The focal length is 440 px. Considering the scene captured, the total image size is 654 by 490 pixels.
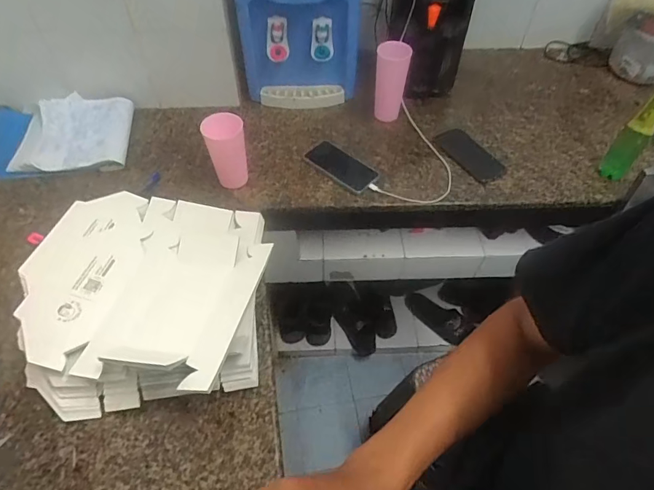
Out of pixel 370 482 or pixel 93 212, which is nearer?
pixel 370 482

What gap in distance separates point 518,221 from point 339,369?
86.0 centimetres

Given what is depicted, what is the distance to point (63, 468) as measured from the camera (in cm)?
61.8

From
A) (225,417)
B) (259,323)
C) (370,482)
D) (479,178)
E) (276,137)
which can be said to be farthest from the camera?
(276,137)

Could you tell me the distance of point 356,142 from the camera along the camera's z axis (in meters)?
1.02

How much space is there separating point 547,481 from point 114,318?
0.62 metres

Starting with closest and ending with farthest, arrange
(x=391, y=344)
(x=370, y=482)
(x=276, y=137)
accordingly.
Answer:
(x=370, y=482), (x=276, y=137), (x=391, y=344)

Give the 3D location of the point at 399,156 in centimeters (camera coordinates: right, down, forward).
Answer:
(16.3, -19.9, 98.9)

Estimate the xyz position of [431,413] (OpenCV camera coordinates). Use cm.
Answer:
(9.4, 15.3, 39.8)

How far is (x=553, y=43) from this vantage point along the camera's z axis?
1.24 meters

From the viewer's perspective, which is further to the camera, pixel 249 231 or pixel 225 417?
pixel 249 231

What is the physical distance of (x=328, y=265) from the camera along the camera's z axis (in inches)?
43.10

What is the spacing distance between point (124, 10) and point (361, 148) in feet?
1.97

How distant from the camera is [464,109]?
106.3cm

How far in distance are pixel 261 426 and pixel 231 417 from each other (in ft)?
0.15

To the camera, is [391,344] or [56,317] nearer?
[56,317]

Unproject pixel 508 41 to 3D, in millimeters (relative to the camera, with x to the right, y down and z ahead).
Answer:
(484, -544, 1173)

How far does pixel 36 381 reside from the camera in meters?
0.67

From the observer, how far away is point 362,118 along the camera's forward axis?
1.08 metres

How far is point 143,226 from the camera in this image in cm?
82.5

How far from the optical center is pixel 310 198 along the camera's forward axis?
0.92m

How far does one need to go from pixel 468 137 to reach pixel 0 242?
1005 mm

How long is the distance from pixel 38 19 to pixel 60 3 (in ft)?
0.25
